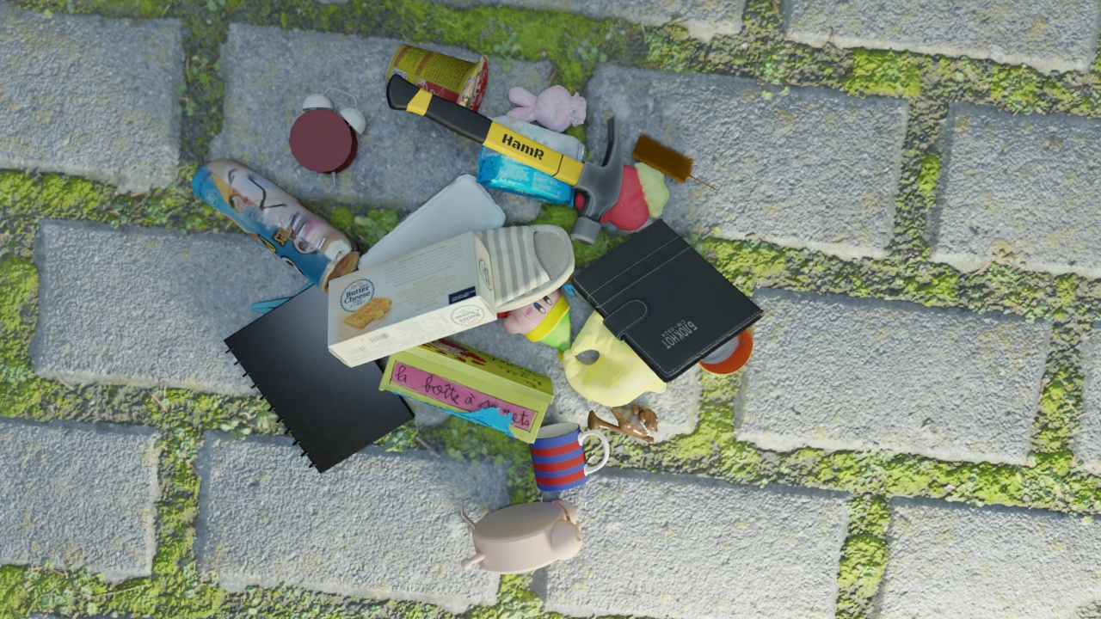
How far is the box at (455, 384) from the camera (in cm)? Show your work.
Opposite edges: (389, 357), (544, 414)
Real span: about 22.5 cm
Span in pixels = sqrt((544 - 389)^2 + (414 - 357)^2) = 165 px
Focal length: about 790 px
Depth = focal length * real span / span in pixels = 790 * 22.5 / 165 = 107.7 cm
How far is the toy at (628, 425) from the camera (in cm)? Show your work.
Opposite edges: (589, 412), (657, 429)
Real span: about 10.1 cm
Span in pixels = sqrt((657 - 589)^2 + (429 - 412)^2) = 70 px
Depth = focal length * real span / span in pixels = 790 * 10.1 / 70 = 114.0 cm
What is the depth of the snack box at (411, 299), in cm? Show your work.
Opposite edges: (327, 328), (491, 272)
Real span: about 21.6 cm
Span in pixels = sqrt((491 - 327)^2 + (328 - 272)^2) = 173 px
Depth = focal length * real span / span in pixels = 790 * 21.6 / 173 = 98.6 cm
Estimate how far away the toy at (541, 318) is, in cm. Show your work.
Opposite edges: (499, 316), (570, 316)
Real span: about 9.9 cm
Span in pixels = 570 - 499 = 71 px
Depth = focal length * real span / span in pixels = 790 * 9.9 / 71 = 110.2 cm
